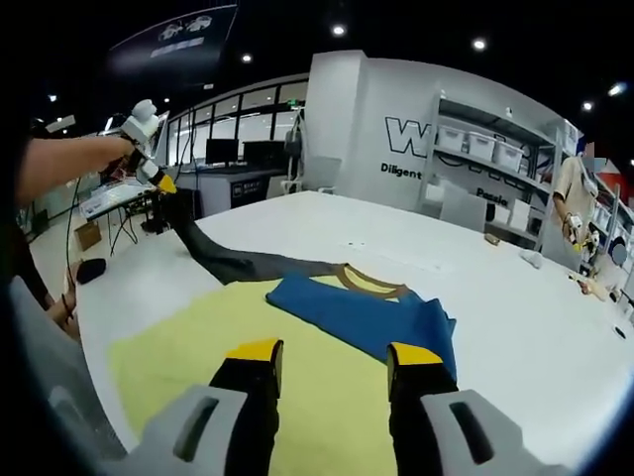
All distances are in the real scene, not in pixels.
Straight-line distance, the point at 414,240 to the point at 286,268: 16.8 in.
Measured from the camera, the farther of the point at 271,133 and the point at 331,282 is the point at 271,133.
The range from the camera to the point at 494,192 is 76.7 in.
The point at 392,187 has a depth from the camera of 98.5 in.
